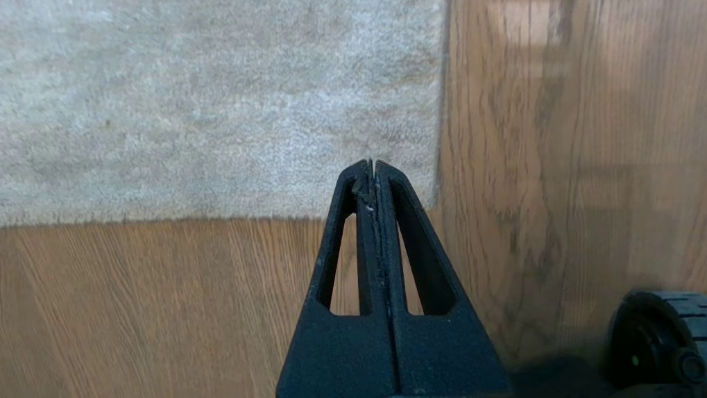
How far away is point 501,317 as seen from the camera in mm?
551

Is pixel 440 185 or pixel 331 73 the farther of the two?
pixel 440 185

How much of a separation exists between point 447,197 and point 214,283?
0.952 feet

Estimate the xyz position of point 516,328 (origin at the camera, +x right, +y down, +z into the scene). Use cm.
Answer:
(19.8, 15.9, 55.7)

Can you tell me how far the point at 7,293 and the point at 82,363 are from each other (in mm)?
130

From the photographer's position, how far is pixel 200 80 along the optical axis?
44.1cm

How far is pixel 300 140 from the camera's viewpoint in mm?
457

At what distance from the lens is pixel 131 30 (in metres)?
0.424

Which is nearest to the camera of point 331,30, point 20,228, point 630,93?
point 331,30

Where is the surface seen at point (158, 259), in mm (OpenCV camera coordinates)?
(-232, 72, 524)

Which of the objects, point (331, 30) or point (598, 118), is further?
point (598, 118)

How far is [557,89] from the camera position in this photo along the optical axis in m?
0.456

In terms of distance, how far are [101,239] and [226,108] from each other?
0.746 ft

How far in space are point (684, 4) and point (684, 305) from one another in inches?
11.33

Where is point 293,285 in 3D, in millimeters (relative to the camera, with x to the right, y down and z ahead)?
(-72, 103, 535)

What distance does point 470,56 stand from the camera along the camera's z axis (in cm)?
44.6

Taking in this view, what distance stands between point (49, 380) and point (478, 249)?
591 millimetres

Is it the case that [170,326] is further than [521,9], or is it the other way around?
[170,326]

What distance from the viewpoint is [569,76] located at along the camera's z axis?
452 mm

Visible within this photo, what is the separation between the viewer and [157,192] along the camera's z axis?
1.585 ft

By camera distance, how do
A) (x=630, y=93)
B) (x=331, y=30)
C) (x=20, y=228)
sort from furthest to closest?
(x=20, y=228) > (x=630, y=93) > (x=331, y=30)

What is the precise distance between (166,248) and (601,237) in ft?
1.626

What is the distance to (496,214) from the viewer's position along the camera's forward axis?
50.4cm
